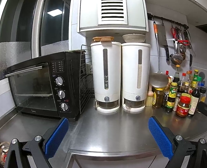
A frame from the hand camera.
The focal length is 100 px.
Depth of the surface at (x=141, y=42) from the viewer, in millimeters? Return JSON.
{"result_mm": 475}
I'm checking: the bare stainless-steel counter at pixel (x=109, y=130) further than 300 millimeters from the camera? Return JSON.
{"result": true}
Is the surface at (x=61, y=52) out past 780 millimeters from the camera? Return JSON.
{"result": false}
checking depth order, the surface at (x=170, y=68) or the surface at (x=116, y=75) nearer the camera? Return JSON.
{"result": "surface at (x=116, y=75)"}
Please estimate how far the surface at (x=170, y=68) lies from the bare stainless-steel counter at pixel (x=109, y=130). I need it in millimeters. Return JSON.
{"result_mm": 646}
What's the range from the camera to the surface at (x=121, y=86), in millimeters? Return JSON.
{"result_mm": 604}
Which of the two, the surface at (x=102, y=55) or the surface at (x=63, y=61), is further from the camera? Return JSON.
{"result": "surface at (x=102, y=55)"}
